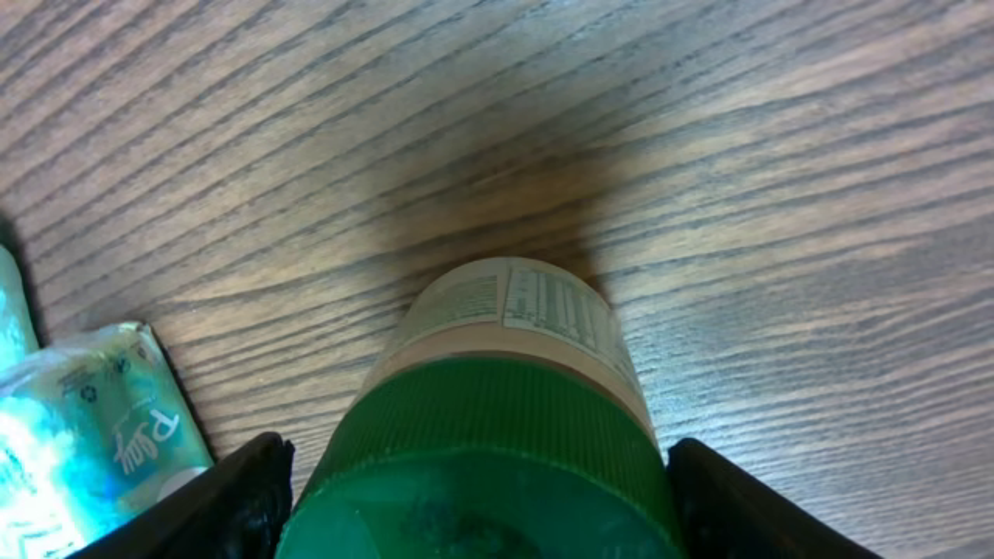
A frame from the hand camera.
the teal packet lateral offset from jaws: Left by 106 mm.
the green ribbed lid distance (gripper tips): 29 mm.
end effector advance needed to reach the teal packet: 32 mm.
